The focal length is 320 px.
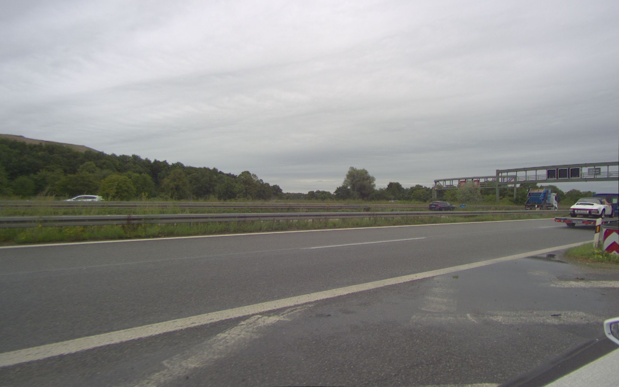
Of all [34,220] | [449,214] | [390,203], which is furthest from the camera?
[390,203]

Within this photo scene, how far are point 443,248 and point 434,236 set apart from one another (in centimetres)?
278

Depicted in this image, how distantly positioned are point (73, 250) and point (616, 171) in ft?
248

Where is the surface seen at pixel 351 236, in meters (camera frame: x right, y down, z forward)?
(1.48, 1.43, 11.74)

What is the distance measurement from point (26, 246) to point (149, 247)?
3016 mm

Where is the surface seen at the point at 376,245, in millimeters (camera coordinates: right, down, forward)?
(2021, 1475, 9877)

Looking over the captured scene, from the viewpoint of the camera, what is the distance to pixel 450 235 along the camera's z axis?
1259cm

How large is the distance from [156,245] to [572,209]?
22814 mm

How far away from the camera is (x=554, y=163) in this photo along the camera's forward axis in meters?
62.1

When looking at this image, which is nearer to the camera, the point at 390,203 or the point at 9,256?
the point at 9,256

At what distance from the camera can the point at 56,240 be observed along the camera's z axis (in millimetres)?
9048

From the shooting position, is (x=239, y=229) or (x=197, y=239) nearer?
(x=197, y=239)

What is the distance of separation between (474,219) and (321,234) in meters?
15.8

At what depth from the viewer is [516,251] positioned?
9.41 m

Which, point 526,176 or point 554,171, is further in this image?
point 526,176

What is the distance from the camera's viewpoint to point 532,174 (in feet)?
211

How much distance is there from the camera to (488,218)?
24958 millimetres

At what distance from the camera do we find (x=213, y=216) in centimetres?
1276

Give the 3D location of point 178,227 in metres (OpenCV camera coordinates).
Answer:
(-4.94, 1.14, 11.79)

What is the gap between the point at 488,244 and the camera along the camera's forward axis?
35.2 feet

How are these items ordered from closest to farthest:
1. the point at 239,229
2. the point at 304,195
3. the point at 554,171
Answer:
1. the point at 239,229
2. the point at 304,195
3. the point at 554,171

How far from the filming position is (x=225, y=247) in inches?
343

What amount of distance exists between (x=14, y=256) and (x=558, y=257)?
13101 millimetres
